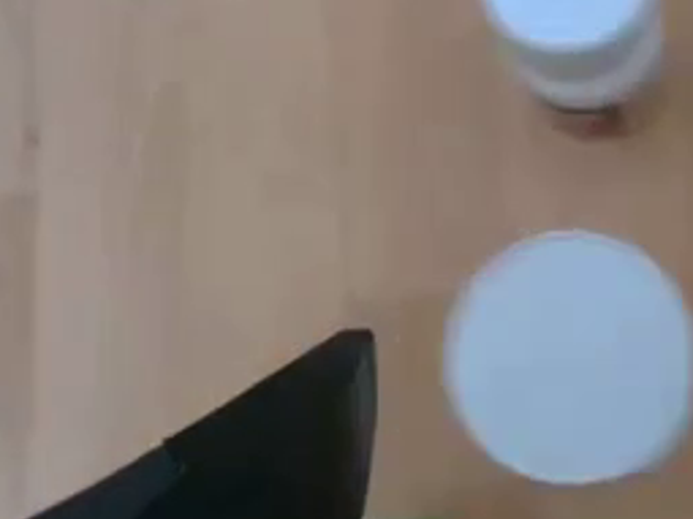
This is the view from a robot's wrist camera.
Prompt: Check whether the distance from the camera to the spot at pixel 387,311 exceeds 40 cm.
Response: no

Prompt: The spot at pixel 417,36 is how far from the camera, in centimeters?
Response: about 23.7 cm

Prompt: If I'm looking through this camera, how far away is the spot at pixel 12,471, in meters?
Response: about 0.271 m

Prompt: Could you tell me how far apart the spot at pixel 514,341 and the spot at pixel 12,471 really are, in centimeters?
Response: about 17.5 cm

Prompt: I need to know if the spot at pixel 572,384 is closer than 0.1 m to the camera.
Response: no

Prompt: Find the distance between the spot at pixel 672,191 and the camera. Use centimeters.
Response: about 20.6 cm

